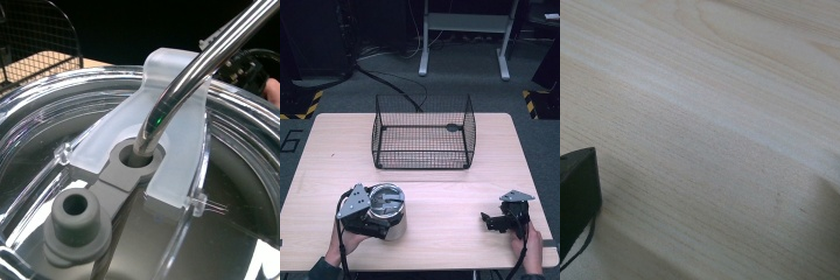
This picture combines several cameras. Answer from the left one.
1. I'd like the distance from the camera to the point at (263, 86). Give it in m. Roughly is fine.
Roughly 0.35 m
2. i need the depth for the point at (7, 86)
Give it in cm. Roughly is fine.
Roughly 49 cm
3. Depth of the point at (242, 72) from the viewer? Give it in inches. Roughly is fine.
Roughly 14 in
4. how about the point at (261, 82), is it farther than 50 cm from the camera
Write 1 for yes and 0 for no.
0
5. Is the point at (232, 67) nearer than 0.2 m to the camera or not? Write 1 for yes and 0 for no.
0
